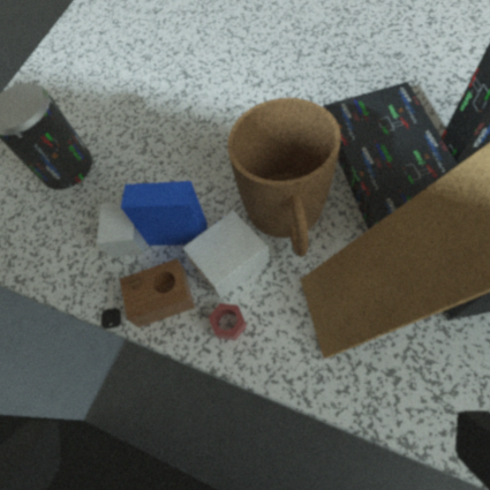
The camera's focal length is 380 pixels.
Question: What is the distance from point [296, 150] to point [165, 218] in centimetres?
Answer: 16 centimeters

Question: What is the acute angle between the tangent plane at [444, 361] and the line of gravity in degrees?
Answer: 90°

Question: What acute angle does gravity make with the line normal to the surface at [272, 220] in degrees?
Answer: 85°

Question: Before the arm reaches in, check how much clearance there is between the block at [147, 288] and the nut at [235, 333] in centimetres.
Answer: 2 centimeters

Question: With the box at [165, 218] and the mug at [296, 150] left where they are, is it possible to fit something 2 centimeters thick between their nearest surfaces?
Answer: yes

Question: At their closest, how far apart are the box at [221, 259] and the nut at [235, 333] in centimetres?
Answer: 1 centimeter

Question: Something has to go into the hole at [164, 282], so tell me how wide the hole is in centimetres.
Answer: 2 centimeters

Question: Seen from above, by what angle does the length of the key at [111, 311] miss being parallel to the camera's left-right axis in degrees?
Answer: 82°

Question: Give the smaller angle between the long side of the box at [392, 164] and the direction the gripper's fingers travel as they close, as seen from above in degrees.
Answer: 80°

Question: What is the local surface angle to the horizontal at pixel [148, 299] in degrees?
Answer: 0°

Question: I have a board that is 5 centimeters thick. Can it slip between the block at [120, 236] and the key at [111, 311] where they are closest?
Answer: no

